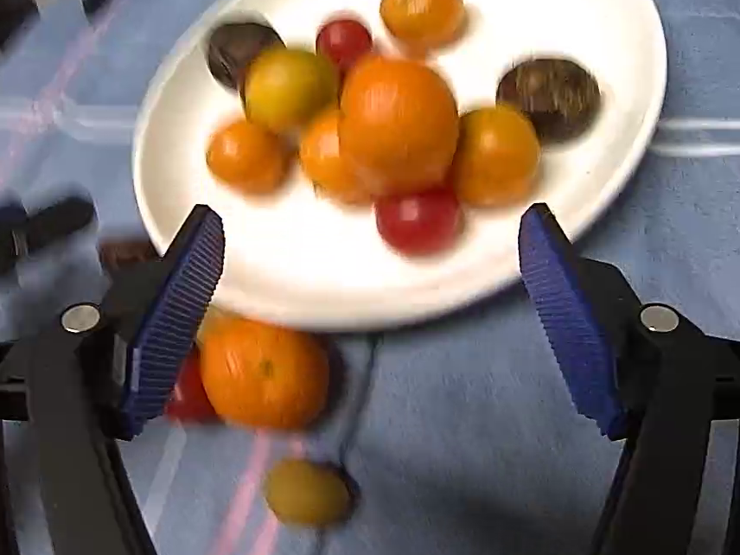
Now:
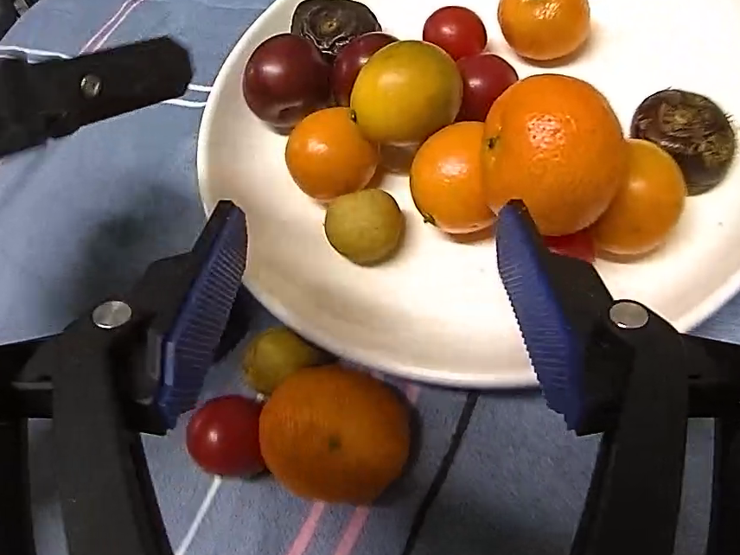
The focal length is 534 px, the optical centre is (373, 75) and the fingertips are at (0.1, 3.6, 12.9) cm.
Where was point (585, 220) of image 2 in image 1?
[431, 177]
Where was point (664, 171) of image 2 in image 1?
[513, 128]
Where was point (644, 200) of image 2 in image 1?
[490, 154]
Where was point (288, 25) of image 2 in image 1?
[203, 52]
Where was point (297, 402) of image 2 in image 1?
[233, 341]
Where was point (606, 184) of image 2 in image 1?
[440, 144]
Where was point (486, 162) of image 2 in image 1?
[341, 137]
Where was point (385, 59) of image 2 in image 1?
[265, 65]
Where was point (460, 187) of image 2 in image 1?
[334, 161]
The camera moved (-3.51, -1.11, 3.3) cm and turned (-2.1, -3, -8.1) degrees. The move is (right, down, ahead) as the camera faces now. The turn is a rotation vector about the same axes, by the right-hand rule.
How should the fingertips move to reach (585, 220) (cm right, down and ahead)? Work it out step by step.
Same point in image 1: (431, 177)
Lens distortion: too large to triangulate
Estimated depth ≈ 13.3 cm
Right of the camera ≈ 5.8 cm
Down from the camera ≈ 3.9 cm
Offset = (right, down, depth) − fingertips = (5.8, 3.9, 13.3) − (0.1, 3.6, 12.9) = (5.7, 0.3, 0.4) cm
Would the fingertips close on that exact spot? no
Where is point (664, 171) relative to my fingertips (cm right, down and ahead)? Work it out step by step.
Same point in image 1: (513, 128)
Lens distortion: too large to triangulate
Estimated depth ≈ 14.3 cm
Right of the camera ≈ 8.8 cm
Down from the camera ≈ 2.9 cm
Offset = (right, down, depth) − fingertips = (8.8, 2.9, 14.3) − (0.1, 3.6, 12.9) = (8.7, -0.7, 1.4) cm
Would the fingertips close on that exact spot? no
